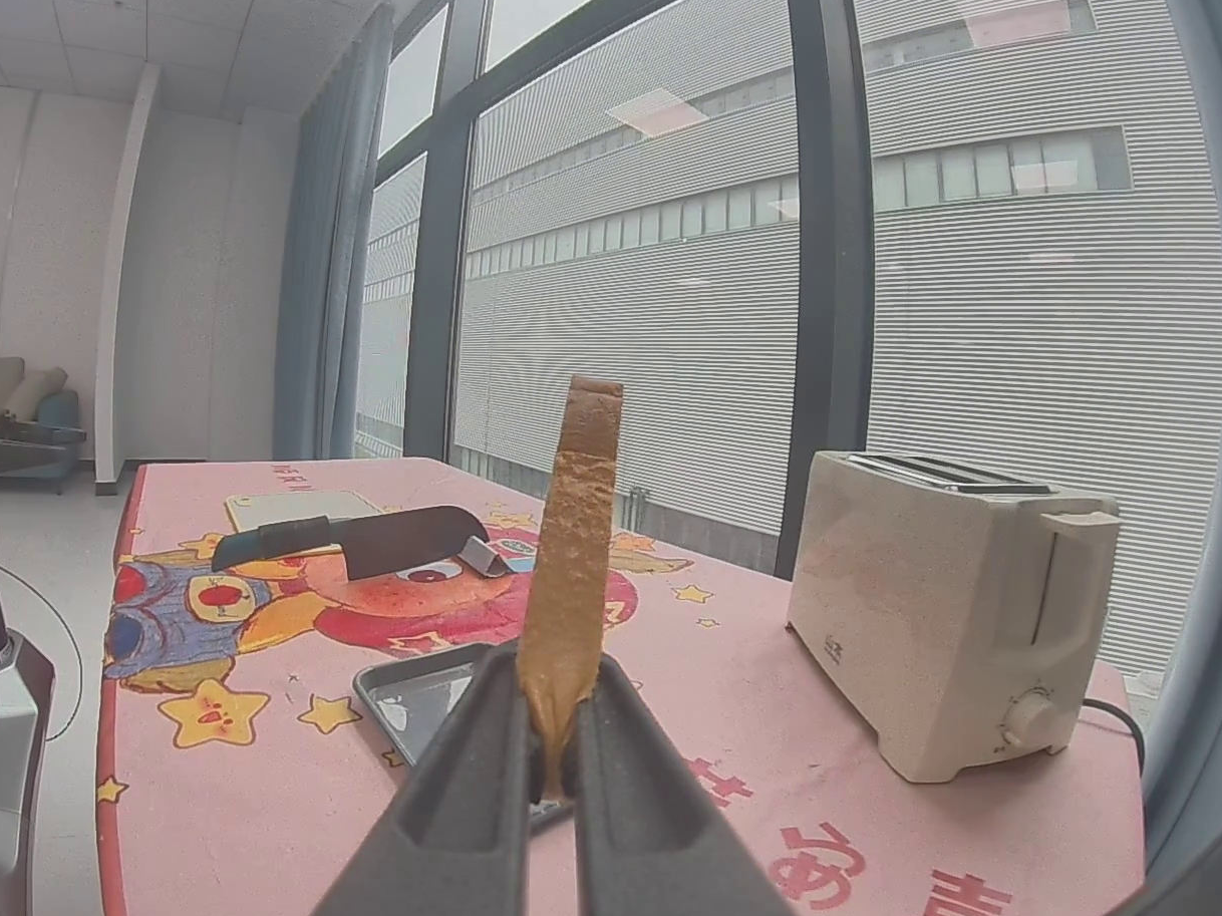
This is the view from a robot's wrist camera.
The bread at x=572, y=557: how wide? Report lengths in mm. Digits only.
12
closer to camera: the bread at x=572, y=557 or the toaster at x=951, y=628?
bread
